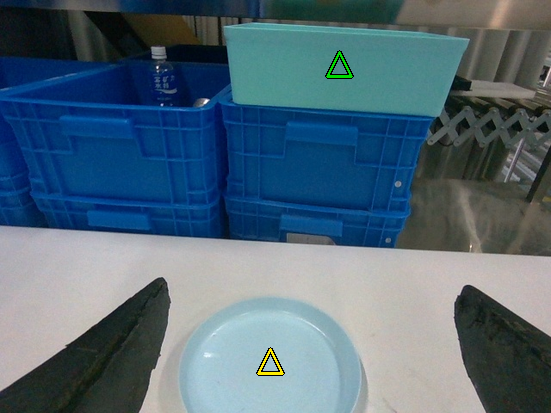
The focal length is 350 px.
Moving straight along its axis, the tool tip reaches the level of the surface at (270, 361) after 16 centimeters.
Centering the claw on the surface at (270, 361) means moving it 2 centimeters to the left and 25 centimeters down.
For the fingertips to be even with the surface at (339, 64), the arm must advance 42 centimeters.
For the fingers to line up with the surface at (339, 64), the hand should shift 6 centimeters to the right.
